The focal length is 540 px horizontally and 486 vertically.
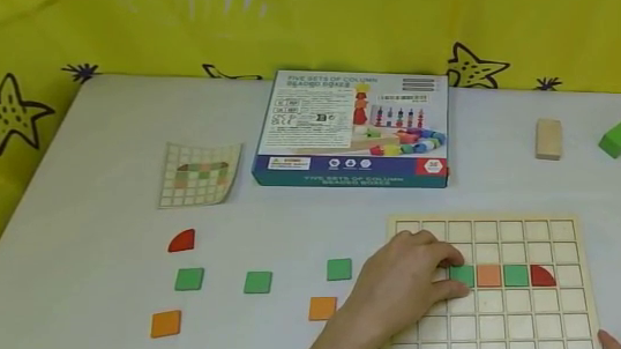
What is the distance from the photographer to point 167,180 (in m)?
0.703

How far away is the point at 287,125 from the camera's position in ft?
2.229

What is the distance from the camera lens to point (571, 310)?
1.726 feet

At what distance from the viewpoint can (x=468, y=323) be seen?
1.787 ft

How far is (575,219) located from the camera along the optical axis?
0.575 m

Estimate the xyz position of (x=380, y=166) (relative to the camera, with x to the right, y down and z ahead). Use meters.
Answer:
(0.079, -0.009, 0.635)

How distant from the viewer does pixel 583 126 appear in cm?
63.3

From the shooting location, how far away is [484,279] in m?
0.564

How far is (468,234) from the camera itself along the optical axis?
0.594m

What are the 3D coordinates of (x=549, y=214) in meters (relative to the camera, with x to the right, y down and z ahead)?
(0.269, 0.053, 0.586)

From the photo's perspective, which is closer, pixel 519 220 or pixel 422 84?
pixel 519 220

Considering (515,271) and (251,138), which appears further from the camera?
(251,138)

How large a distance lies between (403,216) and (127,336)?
30.0cm

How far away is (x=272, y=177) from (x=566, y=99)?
389mm

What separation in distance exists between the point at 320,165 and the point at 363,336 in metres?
0.243

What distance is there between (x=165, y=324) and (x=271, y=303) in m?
0.102

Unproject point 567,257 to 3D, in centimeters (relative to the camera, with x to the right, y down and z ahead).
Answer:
(27.7, 10.3, 55.4)

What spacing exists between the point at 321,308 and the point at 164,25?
15.43 inches

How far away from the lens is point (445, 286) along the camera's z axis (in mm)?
542

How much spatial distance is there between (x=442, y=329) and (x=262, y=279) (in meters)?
0.198
